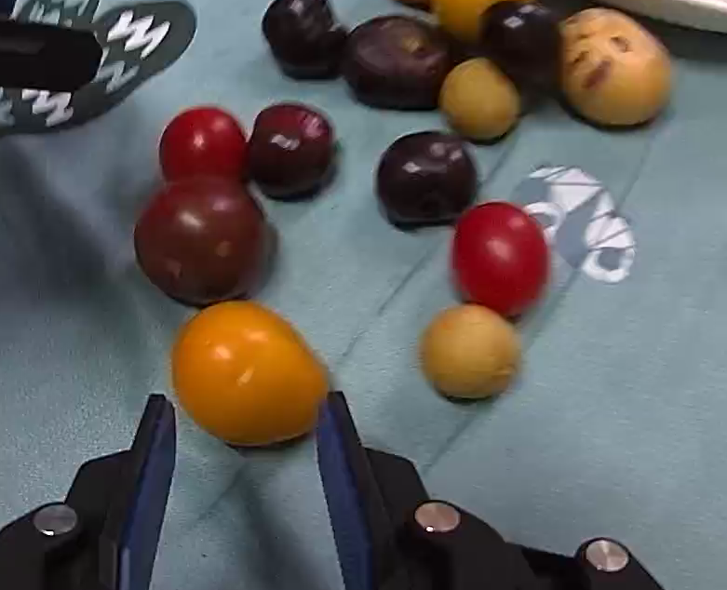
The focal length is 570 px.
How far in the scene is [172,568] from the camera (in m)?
0.141

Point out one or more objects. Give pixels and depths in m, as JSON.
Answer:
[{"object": "orange-yellow fruit", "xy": [248, 370], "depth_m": 0.136}, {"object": "red fruit", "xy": [500, 254], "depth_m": 0.151}]

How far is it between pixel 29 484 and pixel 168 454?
0.278ft

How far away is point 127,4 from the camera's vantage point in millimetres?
244

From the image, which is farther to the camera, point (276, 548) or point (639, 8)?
point (639, 8)

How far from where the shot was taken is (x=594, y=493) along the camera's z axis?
0.144 m

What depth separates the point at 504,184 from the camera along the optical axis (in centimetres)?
18.6

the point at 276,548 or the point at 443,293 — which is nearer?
the point at 276,548

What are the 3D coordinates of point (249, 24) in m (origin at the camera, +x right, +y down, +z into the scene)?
(-0.046, -0.119, 0.228)

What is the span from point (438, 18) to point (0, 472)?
223 mm

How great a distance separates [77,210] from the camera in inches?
7.57

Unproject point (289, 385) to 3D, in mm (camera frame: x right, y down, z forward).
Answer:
(-18, 22, 140)

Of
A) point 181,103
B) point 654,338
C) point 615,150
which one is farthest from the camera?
point 181,103

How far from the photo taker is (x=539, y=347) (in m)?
0.163

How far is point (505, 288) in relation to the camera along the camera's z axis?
0.152 metres

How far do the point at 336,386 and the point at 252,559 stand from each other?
54 mm

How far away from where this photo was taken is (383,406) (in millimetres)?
158

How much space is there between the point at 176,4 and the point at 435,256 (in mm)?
179
